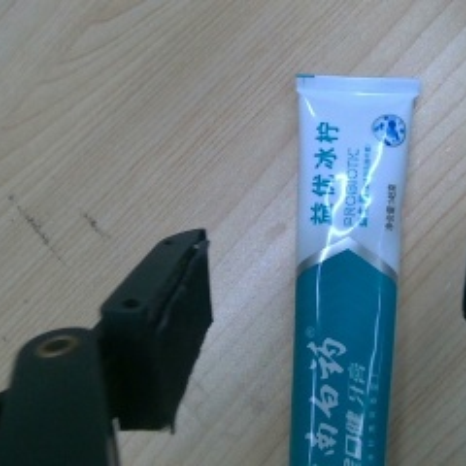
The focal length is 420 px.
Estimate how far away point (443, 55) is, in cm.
16.2
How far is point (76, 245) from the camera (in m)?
0.178
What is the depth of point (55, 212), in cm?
18.1
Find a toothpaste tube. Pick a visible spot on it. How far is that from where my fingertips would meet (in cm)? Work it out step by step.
Where the fingertips would meet: pixel (331, 261), depth ≈ 11.4 cm
Toothpaste tube: pixel (356, 109), depth ≈ 15.4 cm
Ahead = object depth − fingertip depth = 15.4 − 11.4 = 4.0 cm
Right of the fingertips ≈ 1.3 cm
Down from the fingertips ≈ -5.3 cm
Straight-line distance = √(ahead² + right² + down²) = √(4.0² + 1.3² + (-5.3)²) = 6.8 cm
